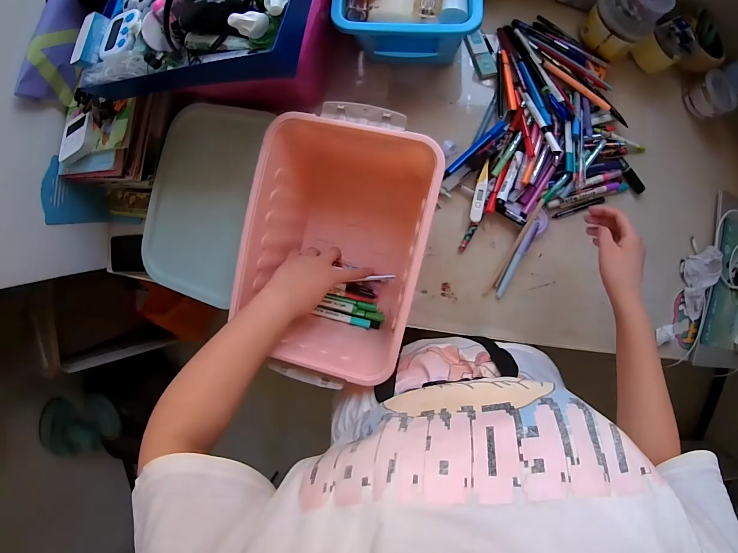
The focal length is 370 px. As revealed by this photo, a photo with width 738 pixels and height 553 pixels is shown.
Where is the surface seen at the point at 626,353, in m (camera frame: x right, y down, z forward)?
(0.289, 0.086, 0.340)

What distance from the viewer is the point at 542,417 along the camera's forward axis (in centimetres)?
24.6

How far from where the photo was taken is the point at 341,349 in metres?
0.490

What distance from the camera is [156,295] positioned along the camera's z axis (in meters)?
1.119

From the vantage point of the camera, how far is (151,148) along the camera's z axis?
0.546 m

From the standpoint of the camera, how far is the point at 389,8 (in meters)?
0.405

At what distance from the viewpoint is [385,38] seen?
16.40 inches

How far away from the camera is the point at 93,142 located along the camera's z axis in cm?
46.0

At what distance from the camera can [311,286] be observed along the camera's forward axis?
469mm

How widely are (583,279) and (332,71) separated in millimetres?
560

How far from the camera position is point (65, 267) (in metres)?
0.647

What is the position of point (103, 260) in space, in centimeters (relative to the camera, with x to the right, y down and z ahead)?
(-59.6, -3.8, 67.7)

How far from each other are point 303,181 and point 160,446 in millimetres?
431

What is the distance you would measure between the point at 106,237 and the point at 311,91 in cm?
54.7

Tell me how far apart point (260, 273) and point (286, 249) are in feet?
0.215

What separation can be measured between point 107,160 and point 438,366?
1.938 feet

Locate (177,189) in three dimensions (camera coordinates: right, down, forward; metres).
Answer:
(-0.317, -0.143, 0.544)
